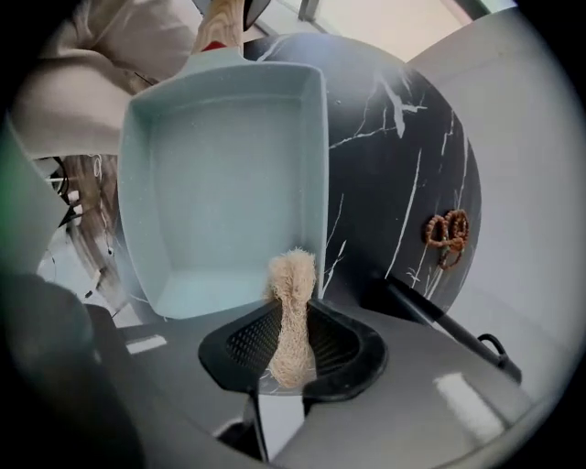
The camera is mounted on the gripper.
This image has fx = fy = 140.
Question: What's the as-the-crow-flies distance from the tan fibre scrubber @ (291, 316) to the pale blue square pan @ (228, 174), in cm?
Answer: Estimated: 12.7 cm.

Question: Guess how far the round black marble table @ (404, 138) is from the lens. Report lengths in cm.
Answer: The camera is 12.1 cm from the round black marble table @ (404, 138).

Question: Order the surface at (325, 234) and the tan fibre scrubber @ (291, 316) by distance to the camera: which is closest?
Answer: The tan fibre scrubber @ (291, 316), it seems.

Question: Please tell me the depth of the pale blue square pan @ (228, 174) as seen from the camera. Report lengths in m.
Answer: The depth is 0.106 m.

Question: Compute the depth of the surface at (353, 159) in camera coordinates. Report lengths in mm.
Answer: Somewhere near 121 mm.

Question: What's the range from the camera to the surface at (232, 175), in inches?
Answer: Around 4.2 in.

